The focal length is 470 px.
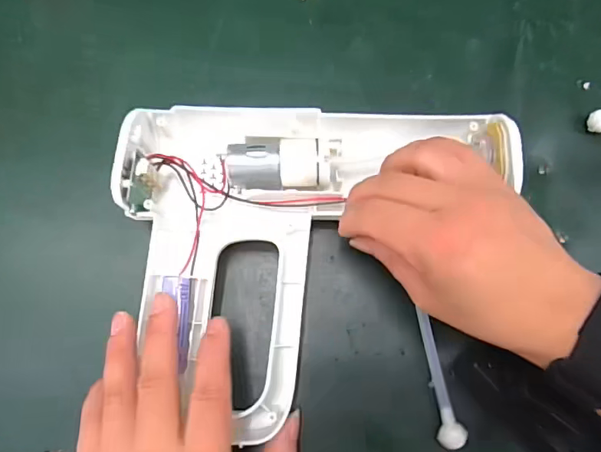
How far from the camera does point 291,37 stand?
1.052ft

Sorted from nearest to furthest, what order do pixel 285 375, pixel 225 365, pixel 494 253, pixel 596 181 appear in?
1. pixel 494 253
2. pixel 225 365
3. pixel 285 375
4. pixel 596 181

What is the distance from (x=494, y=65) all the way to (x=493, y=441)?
23.2 centimetres

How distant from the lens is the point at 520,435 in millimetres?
255

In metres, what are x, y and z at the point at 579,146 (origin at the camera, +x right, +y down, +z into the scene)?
(0.179, -0.051, 0.298)

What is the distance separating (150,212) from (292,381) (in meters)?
0.123

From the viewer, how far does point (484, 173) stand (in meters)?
0.229

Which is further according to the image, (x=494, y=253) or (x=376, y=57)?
(x=376, y=57)

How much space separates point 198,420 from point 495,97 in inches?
10.24

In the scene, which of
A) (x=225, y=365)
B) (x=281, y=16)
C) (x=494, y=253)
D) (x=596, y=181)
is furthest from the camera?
(x=281, y=16)

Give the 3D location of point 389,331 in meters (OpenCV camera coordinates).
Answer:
(0.053, 0.063, 0.278)

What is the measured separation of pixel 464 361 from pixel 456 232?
0.343 feet

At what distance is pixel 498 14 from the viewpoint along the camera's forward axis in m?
0.313

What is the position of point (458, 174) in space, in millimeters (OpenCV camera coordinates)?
(75, -25, 223)

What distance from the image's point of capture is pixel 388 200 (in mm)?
220

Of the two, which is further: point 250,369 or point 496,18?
point 496,18

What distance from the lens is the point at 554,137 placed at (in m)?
0.300

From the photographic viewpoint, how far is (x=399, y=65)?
1.026 feet

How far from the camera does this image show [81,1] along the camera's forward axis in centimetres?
32.2

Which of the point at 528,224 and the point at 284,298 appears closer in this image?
the point at 528,224

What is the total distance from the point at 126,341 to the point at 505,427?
0.687 ft

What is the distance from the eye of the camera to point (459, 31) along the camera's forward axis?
0.316 m

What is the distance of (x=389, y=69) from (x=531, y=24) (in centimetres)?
9.9
